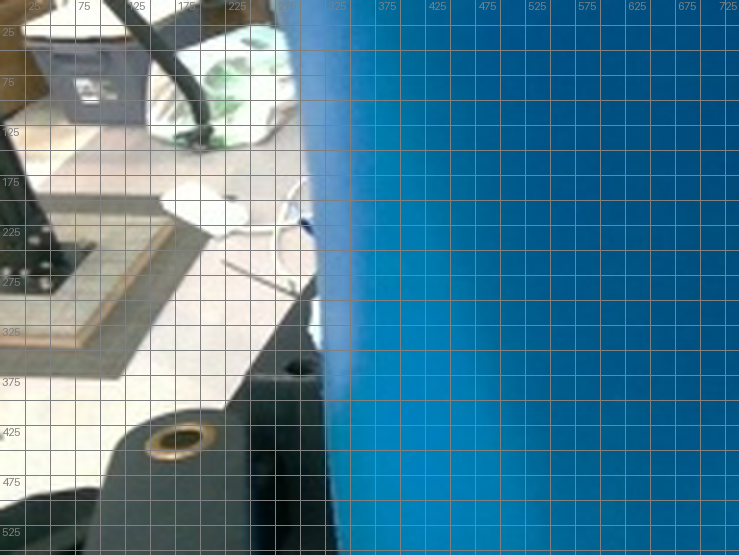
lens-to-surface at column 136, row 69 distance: 2.63 m
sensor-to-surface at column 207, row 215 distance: 2.06 m
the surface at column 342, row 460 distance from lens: 0.07 m
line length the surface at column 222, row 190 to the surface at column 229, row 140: 0.34 m
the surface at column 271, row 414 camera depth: 0.08 m
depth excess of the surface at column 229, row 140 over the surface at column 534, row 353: 2.42 m
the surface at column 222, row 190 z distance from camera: 2.18 m
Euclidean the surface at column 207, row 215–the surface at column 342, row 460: 2.04 m
